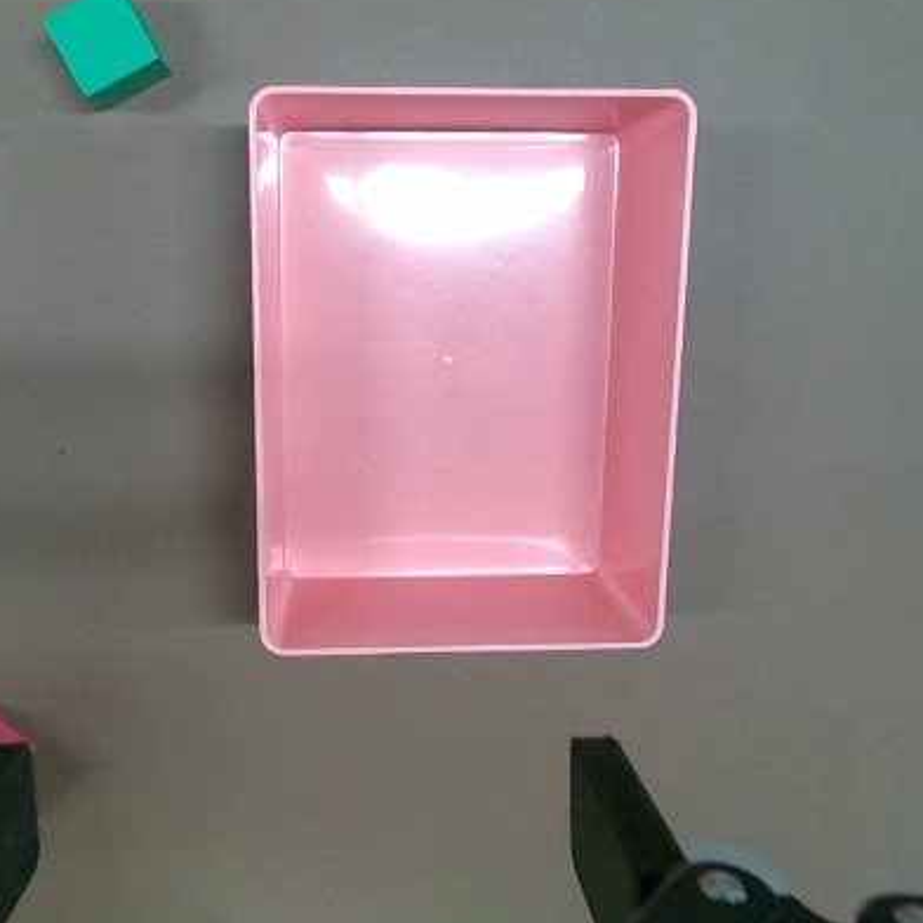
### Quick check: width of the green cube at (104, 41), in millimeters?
49 millimeters.

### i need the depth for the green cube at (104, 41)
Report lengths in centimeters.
51.7 centimeters.

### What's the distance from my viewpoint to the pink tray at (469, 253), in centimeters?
59.5 centimeters.

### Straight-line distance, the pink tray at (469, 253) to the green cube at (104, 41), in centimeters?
25.4 centimeters.

